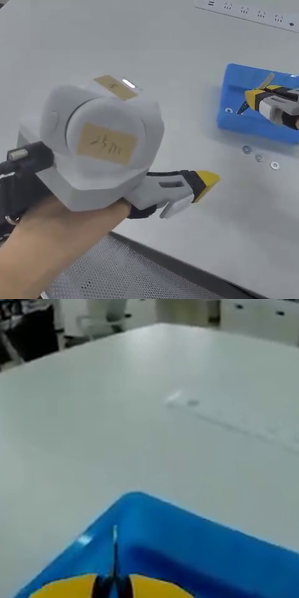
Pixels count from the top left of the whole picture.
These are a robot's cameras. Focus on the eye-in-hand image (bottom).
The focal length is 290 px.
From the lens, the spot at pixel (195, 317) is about 322.3 centimeters away.
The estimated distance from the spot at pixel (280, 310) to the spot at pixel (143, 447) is 222.9 centimeters.
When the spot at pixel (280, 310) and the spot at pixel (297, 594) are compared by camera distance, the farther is the spot at pixel (280, 310).
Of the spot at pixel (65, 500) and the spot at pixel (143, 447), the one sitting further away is the spot at pixel (143, 447).
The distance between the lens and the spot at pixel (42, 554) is 20.9 centimeters.
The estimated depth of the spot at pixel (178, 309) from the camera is 293.9 centimeters.
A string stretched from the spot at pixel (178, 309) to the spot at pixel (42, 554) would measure 322.0 centimeters.
